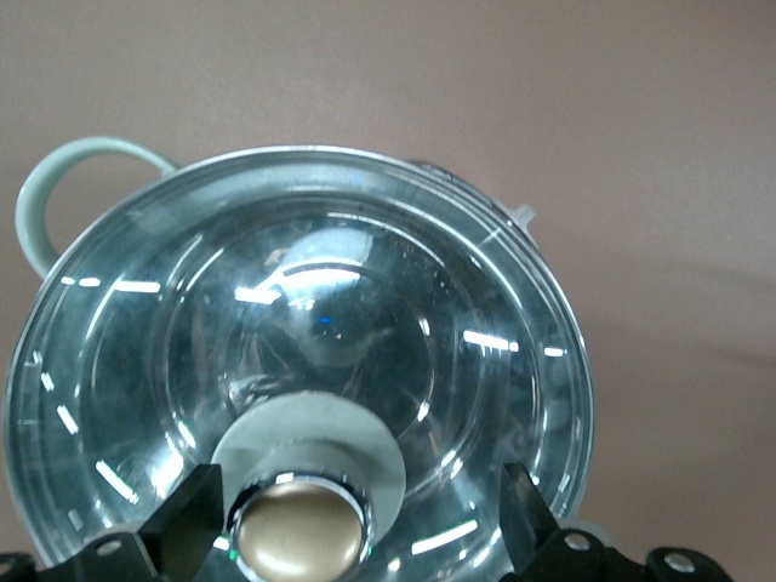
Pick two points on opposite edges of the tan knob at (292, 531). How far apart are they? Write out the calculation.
Physical span ≈ 3.9 cm
Edges: (237, 531), (363, 531)
Apparent span = 363 − 237 = 126 px
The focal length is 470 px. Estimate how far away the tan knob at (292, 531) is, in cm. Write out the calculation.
Depth = focal length × physical span / apparent span = 470 × 3.9 / 126 = 14.5 cm
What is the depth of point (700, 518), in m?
0.39
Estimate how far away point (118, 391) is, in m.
0.22
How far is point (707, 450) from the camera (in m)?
0.38
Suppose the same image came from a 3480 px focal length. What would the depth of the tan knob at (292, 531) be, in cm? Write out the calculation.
Depth = focal length × physical span / apparent span = 3480 × 3.9 / 126 = 107.7 cm
